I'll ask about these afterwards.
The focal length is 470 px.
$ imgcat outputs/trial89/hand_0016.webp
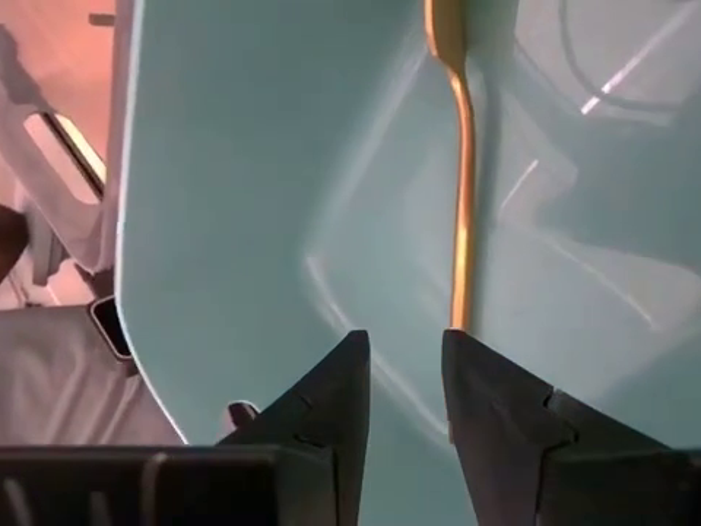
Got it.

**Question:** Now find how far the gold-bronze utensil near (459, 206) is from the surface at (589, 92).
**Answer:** 4.8 cm

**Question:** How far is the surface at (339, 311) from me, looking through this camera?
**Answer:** 20.9 cm

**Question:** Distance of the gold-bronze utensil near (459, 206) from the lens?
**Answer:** 15.0 cm

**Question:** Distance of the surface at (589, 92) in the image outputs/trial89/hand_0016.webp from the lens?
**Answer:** 11.8 cm

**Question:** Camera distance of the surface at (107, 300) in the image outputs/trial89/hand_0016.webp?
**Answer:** 29.3 cm

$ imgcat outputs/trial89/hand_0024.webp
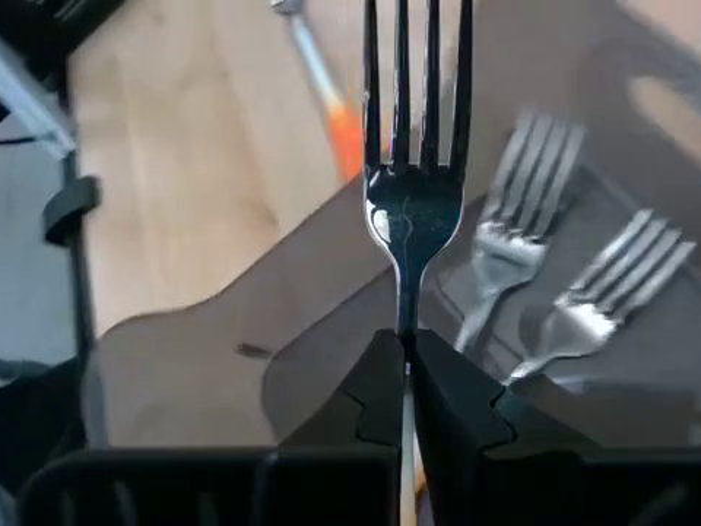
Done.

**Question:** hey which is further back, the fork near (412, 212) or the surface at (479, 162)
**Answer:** the surface at (479, 162)

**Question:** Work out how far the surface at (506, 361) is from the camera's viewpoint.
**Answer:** 17.6 cm

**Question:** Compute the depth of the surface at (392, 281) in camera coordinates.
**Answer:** 21.2 cm

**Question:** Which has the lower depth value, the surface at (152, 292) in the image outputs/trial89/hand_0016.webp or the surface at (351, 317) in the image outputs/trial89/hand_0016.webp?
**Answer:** the surface at (152, 292) in the image outputs/trial89/hand_0016.webp

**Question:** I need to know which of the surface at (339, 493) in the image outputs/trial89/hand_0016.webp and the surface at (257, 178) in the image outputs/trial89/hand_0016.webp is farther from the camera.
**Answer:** the surface at (257, 178) in the image outputs/trial89/hand_0016.webp

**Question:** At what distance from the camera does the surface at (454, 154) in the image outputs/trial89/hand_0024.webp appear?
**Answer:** 10.7 cm

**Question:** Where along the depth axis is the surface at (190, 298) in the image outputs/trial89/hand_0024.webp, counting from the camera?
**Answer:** 27.5 cm

